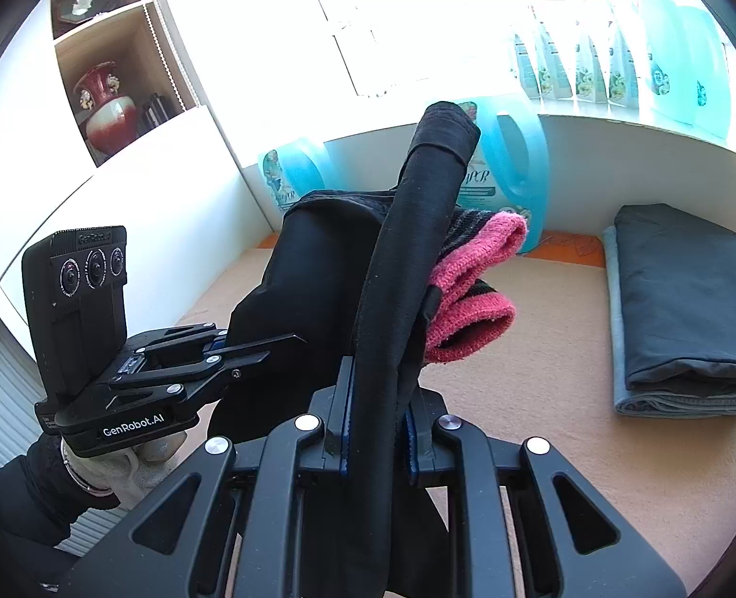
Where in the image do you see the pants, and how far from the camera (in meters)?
(408, 238), 0.085 meters

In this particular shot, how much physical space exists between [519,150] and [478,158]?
0.055 meters

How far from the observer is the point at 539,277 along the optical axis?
33.2 cm

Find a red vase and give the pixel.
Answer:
[106, 110]

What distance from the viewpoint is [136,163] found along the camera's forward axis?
0.381 meters

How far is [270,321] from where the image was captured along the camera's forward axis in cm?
14.5

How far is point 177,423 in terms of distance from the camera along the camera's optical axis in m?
0.104

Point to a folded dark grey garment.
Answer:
[680, 296]

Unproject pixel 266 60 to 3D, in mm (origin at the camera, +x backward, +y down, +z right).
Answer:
(-546, -618, -266)

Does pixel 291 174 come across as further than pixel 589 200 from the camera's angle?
Yes

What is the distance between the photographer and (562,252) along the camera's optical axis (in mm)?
338

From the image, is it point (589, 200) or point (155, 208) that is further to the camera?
point (155, 208)

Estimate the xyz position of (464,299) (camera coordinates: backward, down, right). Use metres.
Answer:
(-0.104, 0.000, 0.035)

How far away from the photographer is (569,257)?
327 mm

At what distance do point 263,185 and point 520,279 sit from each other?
0.559 metres

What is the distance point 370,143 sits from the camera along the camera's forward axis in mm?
427

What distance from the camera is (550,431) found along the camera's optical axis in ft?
0.639

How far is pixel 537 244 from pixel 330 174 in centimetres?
36.0

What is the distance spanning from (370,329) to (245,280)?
0.534 m

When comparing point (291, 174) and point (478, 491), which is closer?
point (478, 491)
